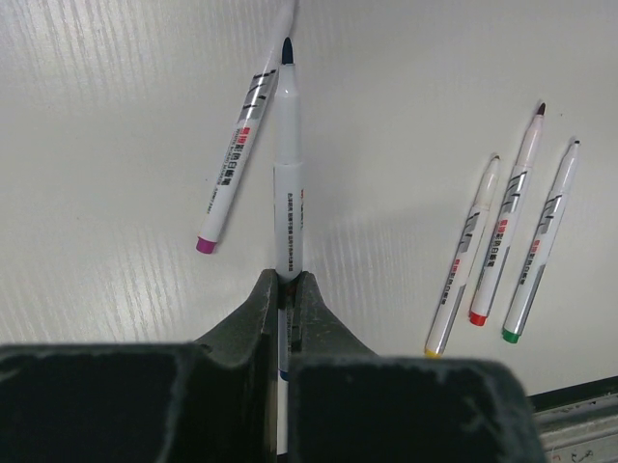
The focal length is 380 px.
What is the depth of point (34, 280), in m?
0.187
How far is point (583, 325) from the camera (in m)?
0.262
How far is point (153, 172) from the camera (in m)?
0.185
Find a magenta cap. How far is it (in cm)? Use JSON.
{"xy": [205, 246], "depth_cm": 19.6}
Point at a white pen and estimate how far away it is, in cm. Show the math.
Location: (554, 207)
Opposite edges: (508, 341), (577, 141)
Apparent span = √((577 - 508)² + (341 - 141)²) = 212 px
Real span ≈ 13.0 cm
Depth = focal length × real span / apparent span = 380 × 13.0 / 212 = 23.3 cm
